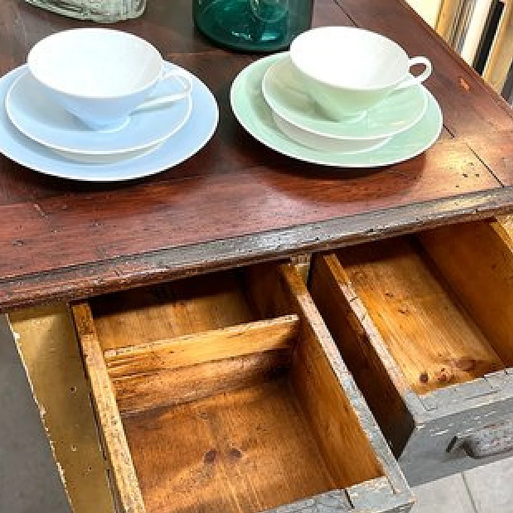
Operator: I need the actual distance from the white teacup at pixel (102, 74) to the open wooden drawer at pixel (234, 445), not the on-screen one.
Robot: 34.4 cm
Operator: Quick one: depth of the green plate at pixel (280, 142)?
Robot: 88.2 cm
Operator: Distance of the drawer divider at pixel (203, 346) relative to the white saucer at pixel (98, 170)?
Robot: 17.7 cm
Operator: Checking: how far is the green plate at pixel (280, 142) from the spot at pixel (331, 240)?
Robot: 10.3 cm
